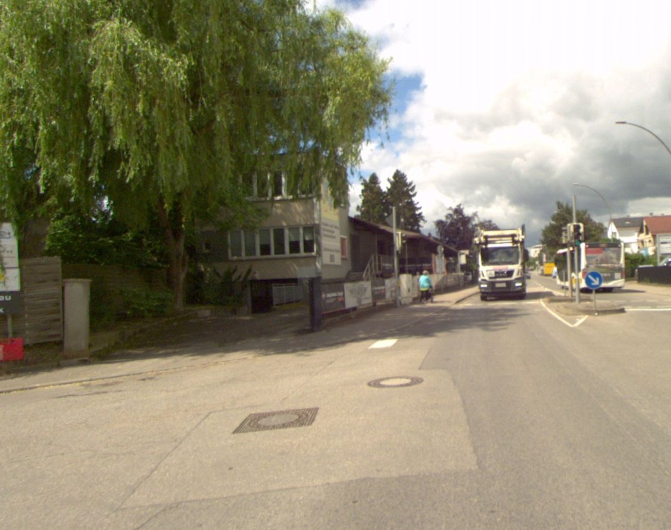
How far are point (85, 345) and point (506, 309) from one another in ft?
48.1

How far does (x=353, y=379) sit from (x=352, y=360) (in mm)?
1848

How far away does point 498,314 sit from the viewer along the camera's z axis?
18560 millimetres

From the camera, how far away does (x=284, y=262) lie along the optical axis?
30.9m

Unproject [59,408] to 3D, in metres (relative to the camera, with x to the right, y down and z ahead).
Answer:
(-4.04, 2.24, 9.46)

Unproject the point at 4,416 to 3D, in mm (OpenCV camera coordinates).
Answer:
(-4650, 2273, 9231)

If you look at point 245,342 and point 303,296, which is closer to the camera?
point 245,342

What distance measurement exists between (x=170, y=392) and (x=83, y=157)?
6157mm

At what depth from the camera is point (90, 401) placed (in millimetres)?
9652

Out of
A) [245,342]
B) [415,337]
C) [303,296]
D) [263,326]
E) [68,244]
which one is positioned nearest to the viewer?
[415,337]

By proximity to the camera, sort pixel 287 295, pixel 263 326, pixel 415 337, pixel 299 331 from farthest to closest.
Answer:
pixel 287 295
pixel 263 326
pixel 299 331
pixel 415 337

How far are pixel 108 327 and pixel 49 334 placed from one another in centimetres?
386

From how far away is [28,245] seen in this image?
14224mm

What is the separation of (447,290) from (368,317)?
20.4m

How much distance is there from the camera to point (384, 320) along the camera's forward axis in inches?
691

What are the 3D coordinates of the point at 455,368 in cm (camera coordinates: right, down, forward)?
(211, 178, 878)

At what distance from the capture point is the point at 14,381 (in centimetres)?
1221

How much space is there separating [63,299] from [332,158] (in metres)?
7.82

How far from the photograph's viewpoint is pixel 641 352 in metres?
9.05

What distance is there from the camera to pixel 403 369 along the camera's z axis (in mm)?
9000

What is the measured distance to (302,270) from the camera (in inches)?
1200

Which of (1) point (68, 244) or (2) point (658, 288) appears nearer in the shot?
(1) point (68, 244)

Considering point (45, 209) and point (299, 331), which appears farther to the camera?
point (299, 331)
